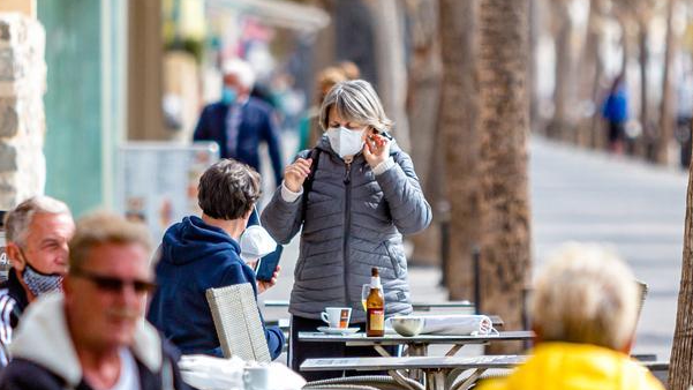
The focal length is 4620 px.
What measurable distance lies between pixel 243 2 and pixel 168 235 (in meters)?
61.6

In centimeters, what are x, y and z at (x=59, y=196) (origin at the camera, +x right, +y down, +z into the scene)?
(-257, 2, 4141)

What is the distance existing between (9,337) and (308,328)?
6799 millimetres

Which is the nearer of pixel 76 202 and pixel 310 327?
pixel 310 327

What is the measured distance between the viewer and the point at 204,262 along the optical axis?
56.5 feet

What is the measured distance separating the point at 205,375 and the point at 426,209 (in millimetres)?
5215

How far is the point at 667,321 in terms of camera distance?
3665 centimetres

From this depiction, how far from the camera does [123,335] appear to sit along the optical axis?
34.0ft

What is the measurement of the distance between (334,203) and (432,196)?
93.4 feet

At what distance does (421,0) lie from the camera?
56868mm

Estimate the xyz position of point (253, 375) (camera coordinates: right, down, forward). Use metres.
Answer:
(-0.29, 0.57, 14.55)

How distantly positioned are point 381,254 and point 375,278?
1207 mm

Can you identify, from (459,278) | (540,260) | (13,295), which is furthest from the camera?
(540,260)

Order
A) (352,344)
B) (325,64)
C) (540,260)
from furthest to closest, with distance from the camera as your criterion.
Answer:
(325,64) > (540,260) > (352,344)

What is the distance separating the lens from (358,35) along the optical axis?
3146 inches

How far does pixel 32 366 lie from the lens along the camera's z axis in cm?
1034

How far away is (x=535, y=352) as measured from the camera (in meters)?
9.91

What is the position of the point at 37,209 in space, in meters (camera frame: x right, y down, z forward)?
(-0.95, 0.04, 14.22)

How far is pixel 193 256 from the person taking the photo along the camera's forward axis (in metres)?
17.3

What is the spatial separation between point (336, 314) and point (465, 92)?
19190mm

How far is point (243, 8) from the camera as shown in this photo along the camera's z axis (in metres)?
79.6

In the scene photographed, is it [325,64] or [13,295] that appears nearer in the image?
[13,295]

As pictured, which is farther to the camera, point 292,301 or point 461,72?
point 461,72
